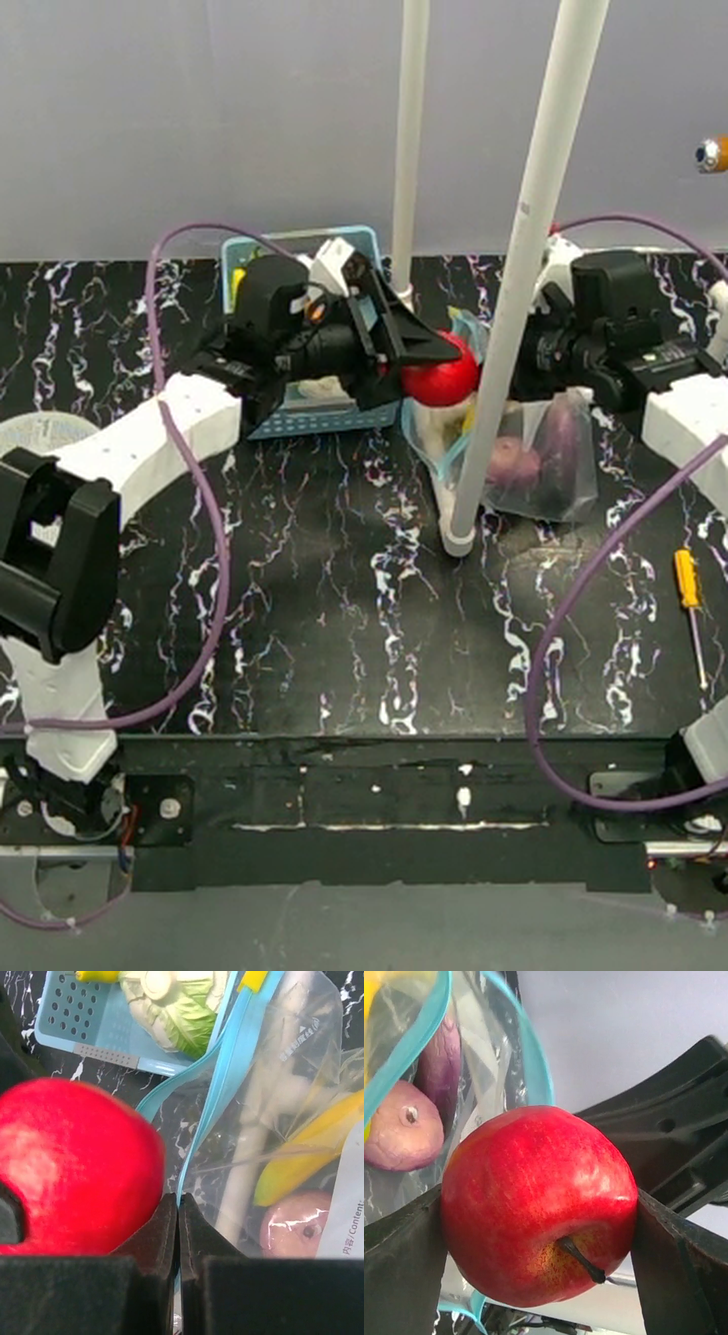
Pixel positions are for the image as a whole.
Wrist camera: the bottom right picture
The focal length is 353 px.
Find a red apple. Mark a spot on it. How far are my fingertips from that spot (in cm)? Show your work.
Where the fingertips would meet: pixel (538, 1191), depth ≈ 14.9 cm
Red apple: pixel (539, 1206), depth ≈ 10.3 cm
Forward = object depth − fingertip depth = 10.3 − 14.9 = -4.6 cm
Right of the fingertips ≈ 0.1 cm
Down from the fingertips ≈ -0.1 cm
Straight-line distance = √(forward² + right² + down²) = √((-4.6)² + 0.1² + (-0.1)²) = 4.6 cm
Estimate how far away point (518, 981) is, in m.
0.623
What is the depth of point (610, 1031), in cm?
60.7
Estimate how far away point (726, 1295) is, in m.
0.066
